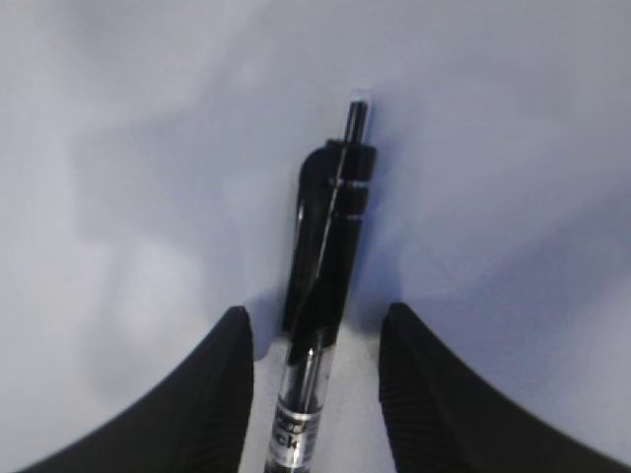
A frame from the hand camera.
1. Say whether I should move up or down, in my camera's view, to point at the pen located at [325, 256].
up
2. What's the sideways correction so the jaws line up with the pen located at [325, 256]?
right: 0.3 cm
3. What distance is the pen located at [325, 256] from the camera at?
11.0 cm
